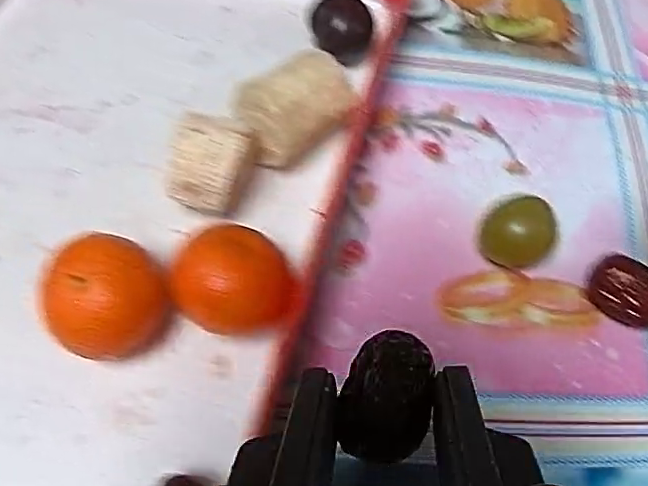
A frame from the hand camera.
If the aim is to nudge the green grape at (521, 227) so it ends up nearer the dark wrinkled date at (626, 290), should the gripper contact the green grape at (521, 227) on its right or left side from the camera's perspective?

left

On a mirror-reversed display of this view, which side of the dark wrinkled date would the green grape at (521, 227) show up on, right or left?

right

